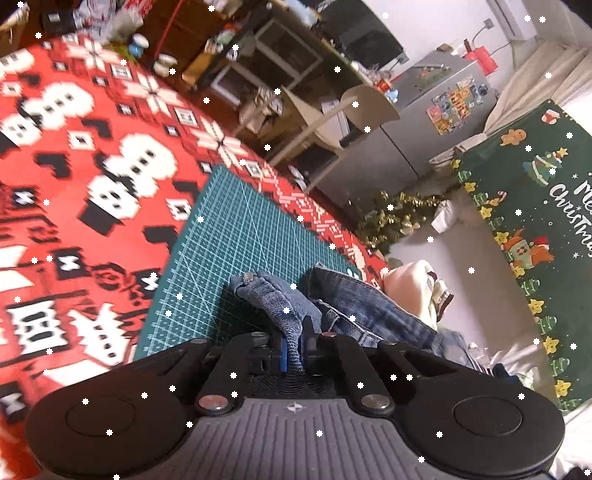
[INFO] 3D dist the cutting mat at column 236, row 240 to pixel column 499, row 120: 181 cm.
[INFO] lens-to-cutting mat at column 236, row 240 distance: 29 cm.
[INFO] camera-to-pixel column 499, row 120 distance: 120 cm.
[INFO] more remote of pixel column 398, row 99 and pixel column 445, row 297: Pixel column 398, row 99.
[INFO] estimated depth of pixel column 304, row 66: 152 cm.
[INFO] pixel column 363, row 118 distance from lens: 105 cm.
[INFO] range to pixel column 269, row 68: 153 cm.
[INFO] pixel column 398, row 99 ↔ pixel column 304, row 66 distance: 66 cm.
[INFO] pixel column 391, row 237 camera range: 171 cm.
